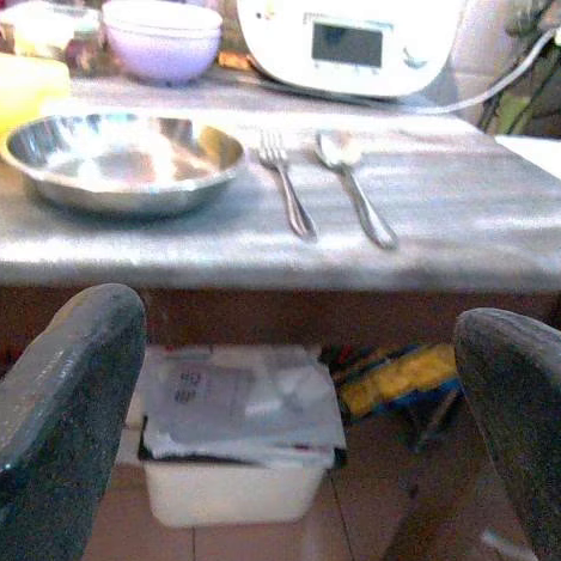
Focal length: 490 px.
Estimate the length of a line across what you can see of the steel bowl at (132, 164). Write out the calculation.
Physical size ≈ 14.5 cm
Opposite edges: (2, 155), (236, 172)
Size in the image = √((236 − 2)² + (172 − 155)²) = 235 px
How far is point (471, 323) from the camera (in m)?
0.097
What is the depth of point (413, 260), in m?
0.307
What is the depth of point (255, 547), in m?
0.865
